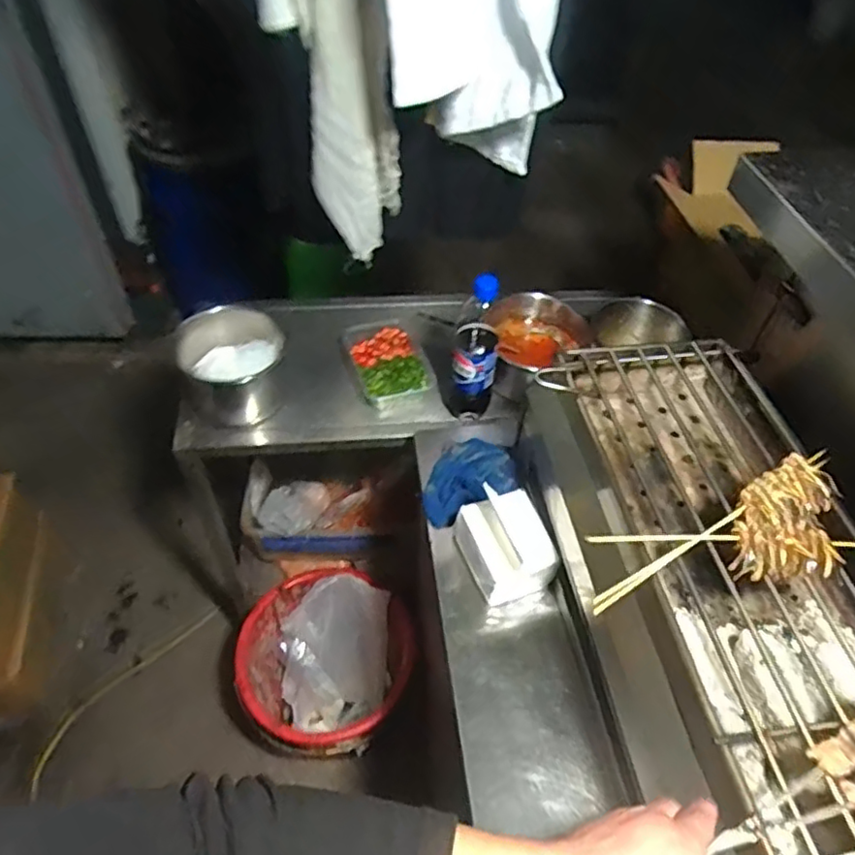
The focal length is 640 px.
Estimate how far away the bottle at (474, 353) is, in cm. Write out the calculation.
Opposite edges: (479, 273), (472, 418)
True size ≈ 20.4 cm
Size in the image = √((479 − 472)² + (418 − 273)²) = 145 px
Distance from the camera = focal length × true size ÷ size in the image = 640 × 20.4 ÷ 145 = 90.0 cm
